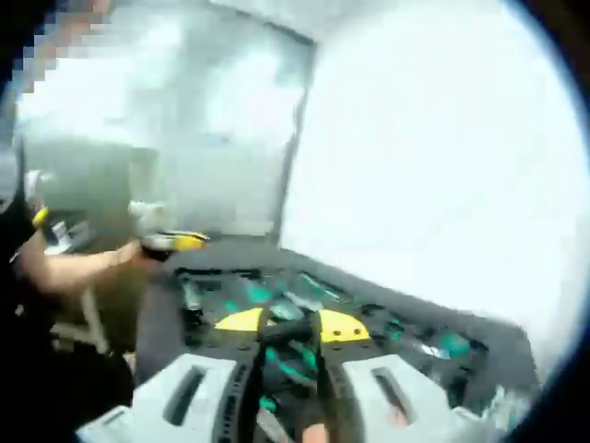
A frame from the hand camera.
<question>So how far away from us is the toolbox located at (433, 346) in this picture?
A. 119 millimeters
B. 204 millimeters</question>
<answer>B</answer>
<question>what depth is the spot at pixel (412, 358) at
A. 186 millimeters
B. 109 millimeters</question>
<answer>A</answer>
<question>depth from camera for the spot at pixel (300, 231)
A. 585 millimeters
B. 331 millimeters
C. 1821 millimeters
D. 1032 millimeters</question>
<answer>D</answer>
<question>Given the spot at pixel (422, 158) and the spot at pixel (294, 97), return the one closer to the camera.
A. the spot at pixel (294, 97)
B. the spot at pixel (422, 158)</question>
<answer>B</answer>
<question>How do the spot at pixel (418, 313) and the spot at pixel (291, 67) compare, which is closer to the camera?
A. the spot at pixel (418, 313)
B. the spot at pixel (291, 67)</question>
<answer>A</answer>
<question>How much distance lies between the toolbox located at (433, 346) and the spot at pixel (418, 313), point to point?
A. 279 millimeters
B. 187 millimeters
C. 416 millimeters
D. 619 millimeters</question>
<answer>B</answer>
